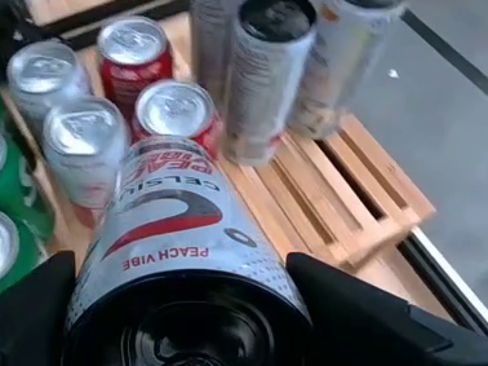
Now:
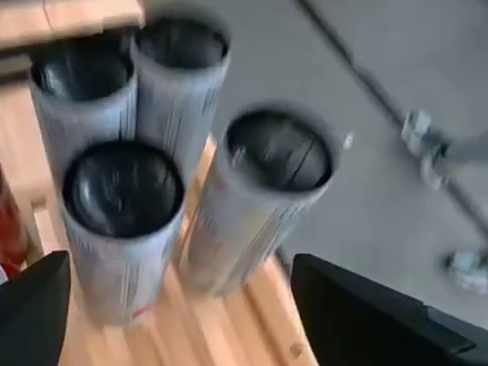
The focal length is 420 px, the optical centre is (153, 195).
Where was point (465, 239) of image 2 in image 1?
out of view
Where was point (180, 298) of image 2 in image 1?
[293, 143]
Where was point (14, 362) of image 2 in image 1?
on the gripper
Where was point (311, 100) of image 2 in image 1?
hidden
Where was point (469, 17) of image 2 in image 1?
out of view
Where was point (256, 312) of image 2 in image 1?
[353, 145]
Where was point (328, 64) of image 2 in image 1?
hidden
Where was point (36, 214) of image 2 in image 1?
hidden
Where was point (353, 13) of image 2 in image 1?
out of view
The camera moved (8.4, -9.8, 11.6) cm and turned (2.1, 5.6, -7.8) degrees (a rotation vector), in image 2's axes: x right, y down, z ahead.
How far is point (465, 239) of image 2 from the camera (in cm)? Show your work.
Match in image 1: out of view, so can't triangulate
Depth ≈ 155.8 cm
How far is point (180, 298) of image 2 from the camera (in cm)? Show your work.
Match in image 1: (293, 143)
Lens distortion: small
Corrected for the turn = (293, 143) rotated by (-2.1, -5.6, 7.8) degrees = (253, 176)
Shift in y = 176 − 298 = -122 px
Pixels from centre = 176 − 195 = -19 px
Depth = (focal length × move down − pixels from centre × move ahead) ÷ shift = (420 × (-9.8) − (-19) × 11.6) ÷ (-122) = (-4116 − (-220.4)) ÷ (-122) = -3895.6 ÷ (-122) = 31.9 cm
